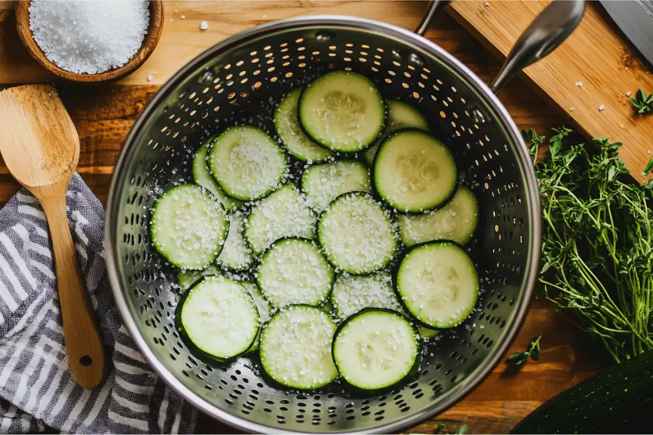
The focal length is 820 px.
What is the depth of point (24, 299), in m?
0.49
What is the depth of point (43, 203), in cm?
49.3
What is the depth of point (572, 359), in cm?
50.8
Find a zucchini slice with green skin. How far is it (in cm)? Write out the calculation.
Location: (437, 284)
Opposite edges: (422, 243), (453, 326)
Span in the image = √((453 - 422)² + (326 - 243)²) = 89 px
Actual span ≈ 5.2 cm
Distance = focal length · actual span / span in the image = 820 · 5.2 / 89 = 47.9 cm
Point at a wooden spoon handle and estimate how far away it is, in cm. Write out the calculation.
Location: (72, 296)
Opposite edges: (51, 186), (92, 388)
Span in the image = √((92 - 51)² + (388 - 186)²) = 206 px
Actual span ≈ 12.4 cm
Distance = focal length · actual span / span in the image = 820 · 12.4 / 206 = 49.4 cm
